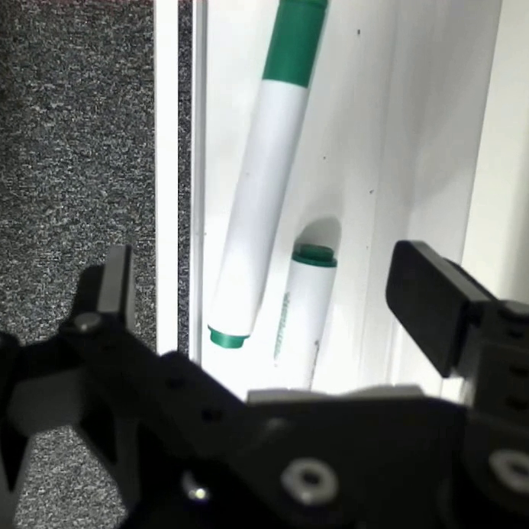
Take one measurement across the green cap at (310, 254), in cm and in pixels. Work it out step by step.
Physical span ≈ 1.6 cm
Edge pixels: (295, 251), (336, 259)
Span in pixels = √((336 − 295)² + (259 − 251)²) = 42 px
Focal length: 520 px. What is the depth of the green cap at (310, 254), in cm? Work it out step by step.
Distance = focal length × physical span / span in pixels = 520 × 1.6 / 42 = 19.8 cm
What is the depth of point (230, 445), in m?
0.081
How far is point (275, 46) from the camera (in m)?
0.174
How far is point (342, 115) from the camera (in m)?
0.196
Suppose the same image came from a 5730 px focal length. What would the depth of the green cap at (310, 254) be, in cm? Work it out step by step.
Distance = focal length × physical span / span in pixels = 5730 × 1.6 / 42 = 218.3 cm
